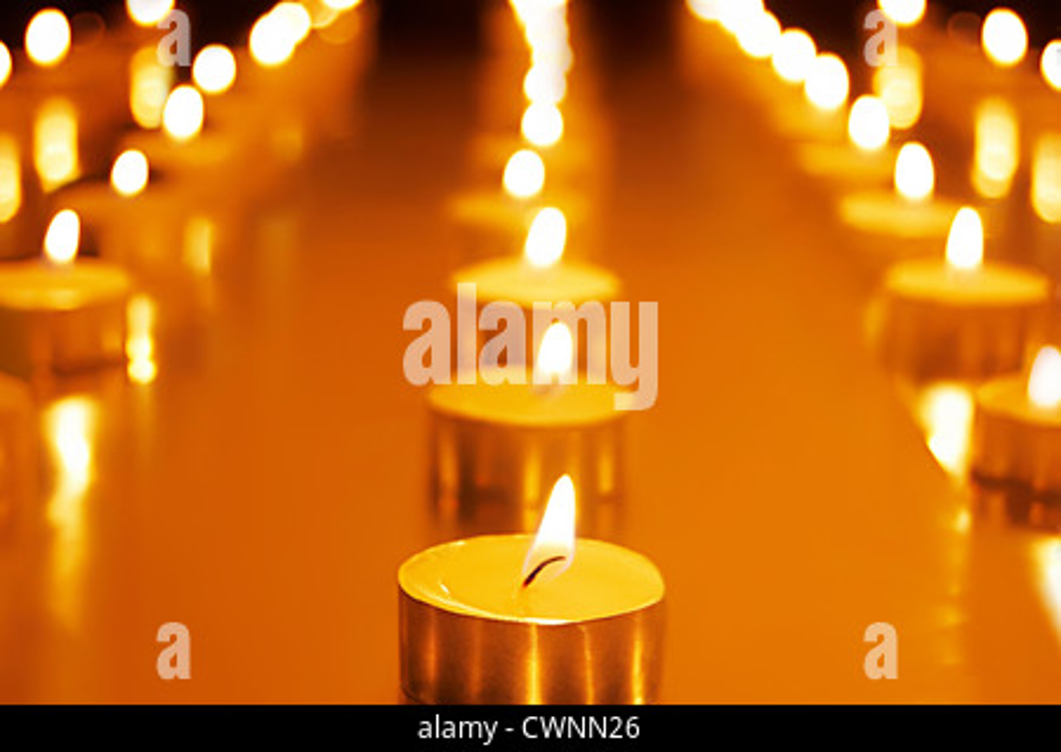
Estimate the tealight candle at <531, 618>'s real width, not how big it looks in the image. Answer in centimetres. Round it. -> Roughly 4 cm
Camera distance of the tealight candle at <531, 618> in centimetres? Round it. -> Roughly 40 cm
